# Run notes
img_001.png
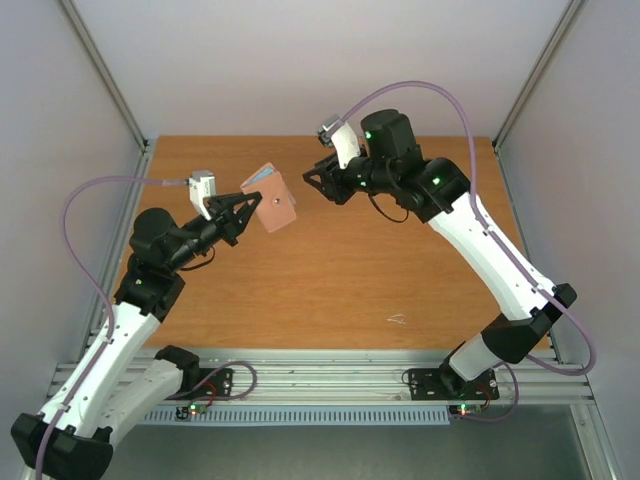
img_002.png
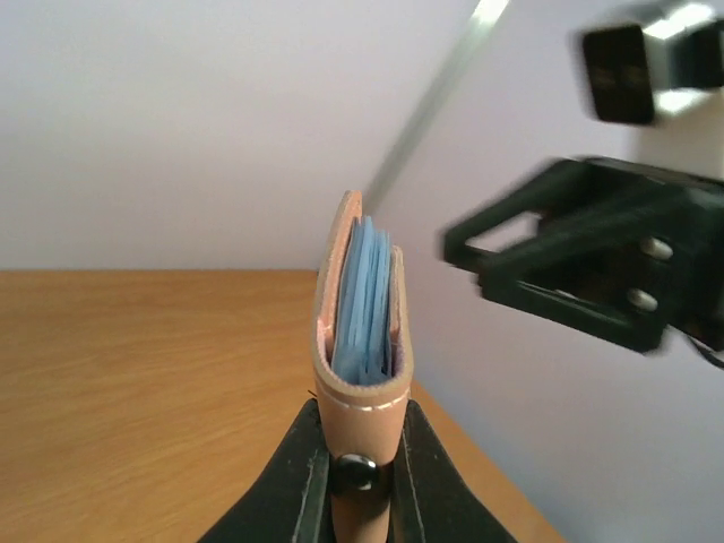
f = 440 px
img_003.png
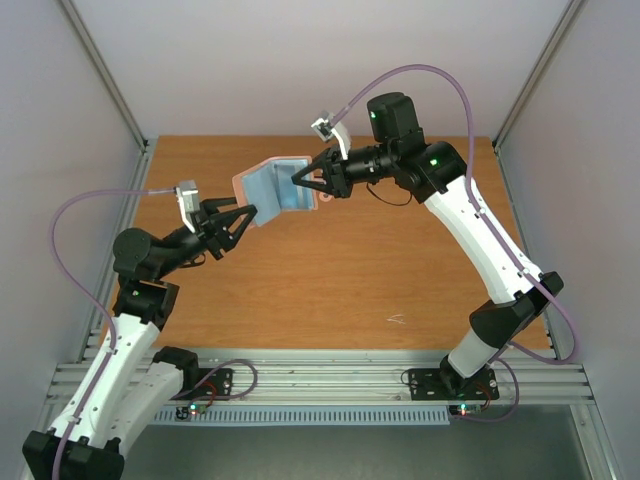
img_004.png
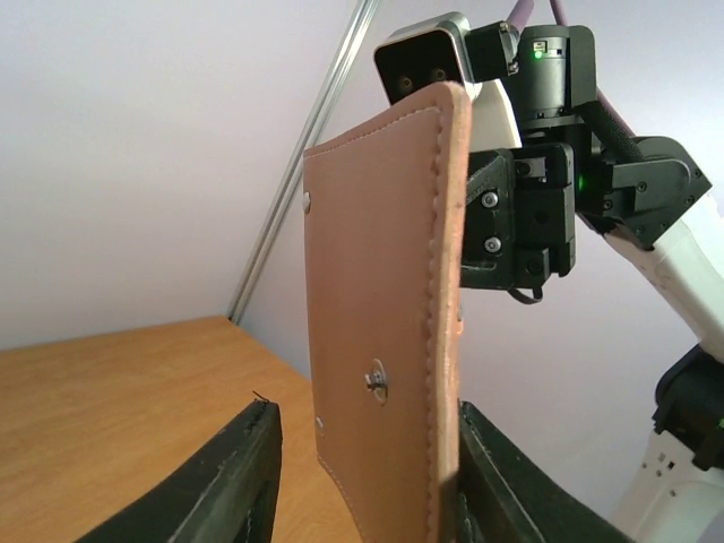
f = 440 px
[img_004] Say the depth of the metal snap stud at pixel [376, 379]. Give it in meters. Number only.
0.097
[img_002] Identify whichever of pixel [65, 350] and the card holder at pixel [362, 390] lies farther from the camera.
pixel [65, 350]
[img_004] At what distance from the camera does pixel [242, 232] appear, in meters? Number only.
0.920
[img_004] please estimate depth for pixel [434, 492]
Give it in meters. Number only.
0.077
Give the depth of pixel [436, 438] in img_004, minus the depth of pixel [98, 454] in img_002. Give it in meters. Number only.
-0.350
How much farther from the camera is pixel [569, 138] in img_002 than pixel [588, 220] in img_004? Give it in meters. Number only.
0.410
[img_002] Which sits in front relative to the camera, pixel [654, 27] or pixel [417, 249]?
pixel [654, 27]
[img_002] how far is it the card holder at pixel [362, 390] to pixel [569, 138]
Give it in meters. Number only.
0.796
